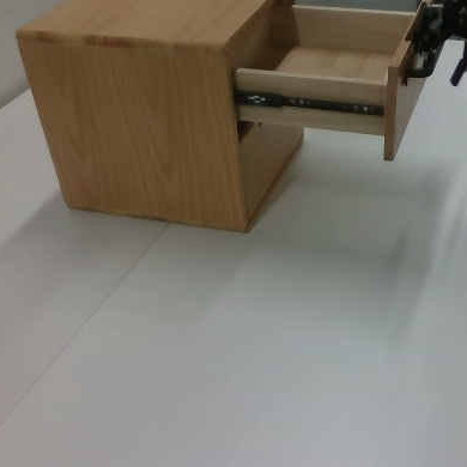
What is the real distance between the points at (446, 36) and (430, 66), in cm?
5.3
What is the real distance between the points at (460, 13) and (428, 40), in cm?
5.8
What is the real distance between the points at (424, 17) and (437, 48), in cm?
5.3
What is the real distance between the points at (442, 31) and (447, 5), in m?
0.048
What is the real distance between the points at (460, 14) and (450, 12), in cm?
1.5
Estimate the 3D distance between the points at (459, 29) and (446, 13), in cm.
3.0
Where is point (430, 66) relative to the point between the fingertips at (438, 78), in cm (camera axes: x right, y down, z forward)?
-1.8, -1.3, -2.5
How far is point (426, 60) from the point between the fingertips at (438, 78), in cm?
4.2
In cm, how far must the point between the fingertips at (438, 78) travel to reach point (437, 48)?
5.7
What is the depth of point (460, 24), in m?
1.059
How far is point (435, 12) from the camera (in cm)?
106.2
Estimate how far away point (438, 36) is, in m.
1.087
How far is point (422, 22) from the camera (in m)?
1.078
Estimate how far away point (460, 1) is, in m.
1.036
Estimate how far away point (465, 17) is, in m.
1.061
